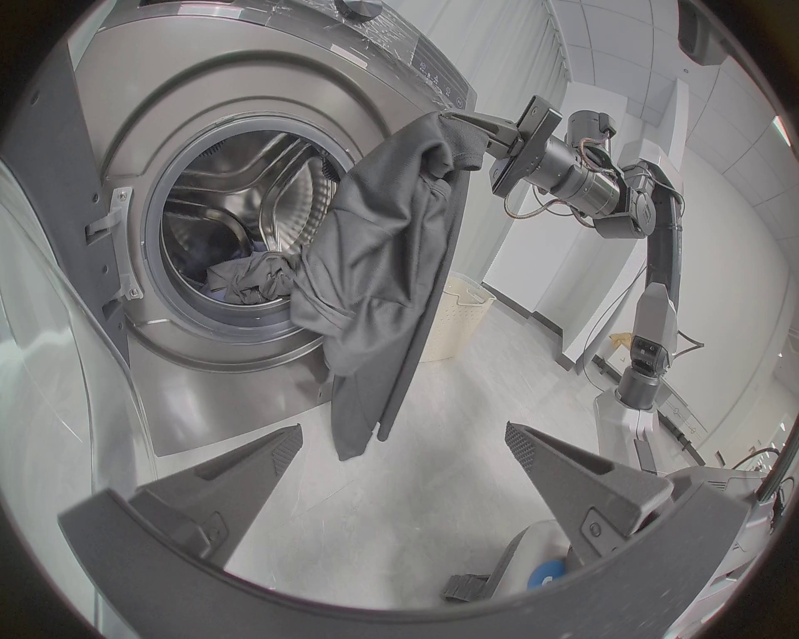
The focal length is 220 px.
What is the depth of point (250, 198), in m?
0.395
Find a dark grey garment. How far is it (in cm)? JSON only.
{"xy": [259, 278], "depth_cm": 33.1}
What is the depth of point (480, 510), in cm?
45.2
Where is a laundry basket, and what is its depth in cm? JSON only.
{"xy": [464, 305], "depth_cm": 81.3}
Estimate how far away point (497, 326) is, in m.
1.671
